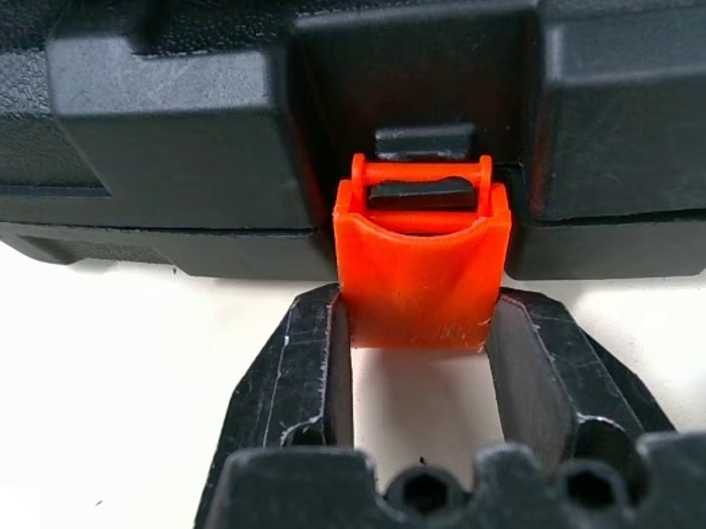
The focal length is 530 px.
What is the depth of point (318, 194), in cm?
8.4
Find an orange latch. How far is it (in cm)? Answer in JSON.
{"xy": [422, 230], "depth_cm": 9.0}
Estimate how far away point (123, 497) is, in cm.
10.9
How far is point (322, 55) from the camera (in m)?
0.075
